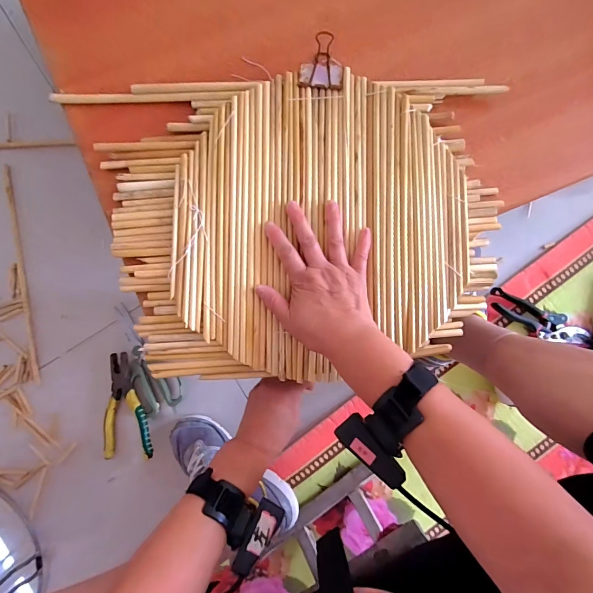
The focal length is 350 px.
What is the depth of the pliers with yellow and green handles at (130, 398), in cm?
62.3
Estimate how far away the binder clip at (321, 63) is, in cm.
40.2
